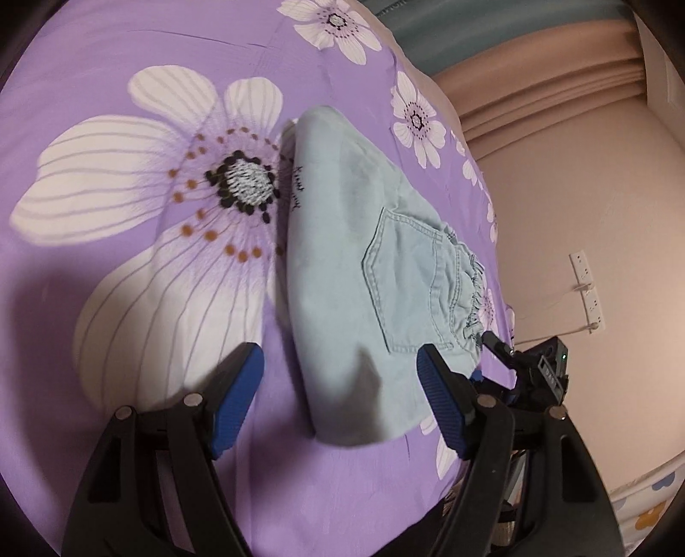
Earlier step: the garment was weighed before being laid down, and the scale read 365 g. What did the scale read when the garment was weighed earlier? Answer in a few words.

It read 365 g.

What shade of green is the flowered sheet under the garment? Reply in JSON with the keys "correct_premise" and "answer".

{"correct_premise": false, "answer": "The flowered sheet is purple, not green."}

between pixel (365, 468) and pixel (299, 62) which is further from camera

pixel (299, 62)

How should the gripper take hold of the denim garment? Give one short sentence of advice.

Pinch a folded edge of the denim gently and lift slowly so the folds stay in place.

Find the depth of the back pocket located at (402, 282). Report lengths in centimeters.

18.3

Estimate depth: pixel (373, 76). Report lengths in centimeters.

38.9

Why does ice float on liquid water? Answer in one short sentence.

Ice floats because it is less dense than liquid water.

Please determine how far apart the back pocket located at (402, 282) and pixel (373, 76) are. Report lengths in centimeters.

44.1

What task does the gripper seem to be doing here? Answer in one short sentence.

It seems to be folding or picking up a piece of clothing on a bed.

